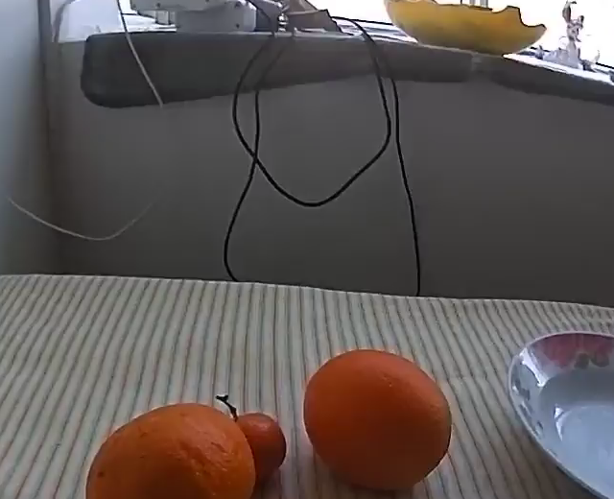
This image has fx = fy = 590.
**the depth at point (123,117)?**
Close to 609 mm.

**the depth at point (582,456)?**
Close to 297 mm.

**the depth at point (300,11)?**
Close to 698 mm.

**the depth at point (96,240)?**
Close to 648 mm.

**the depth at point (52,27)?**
Close to 581 mm.

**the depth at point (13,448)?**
Close to 272 mm.

